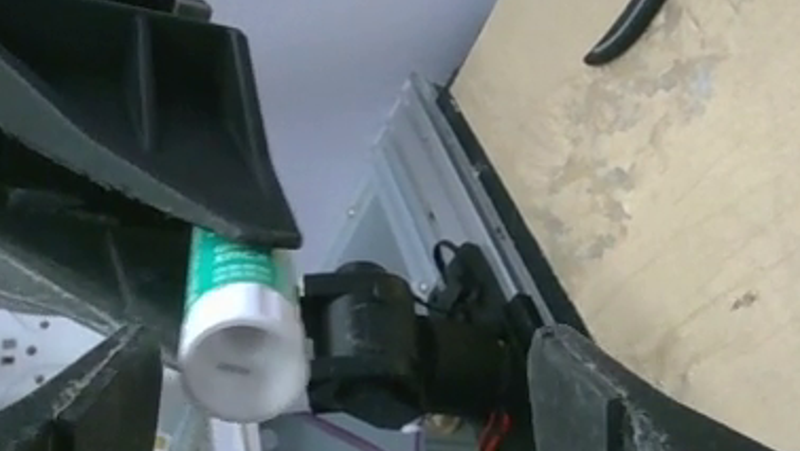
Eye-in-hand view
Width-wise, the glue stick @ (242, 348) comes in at 1.9 cm.
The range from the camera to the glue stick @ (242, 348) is 14.3 cm.
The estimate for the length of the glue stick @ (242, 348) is 3.0 cm.
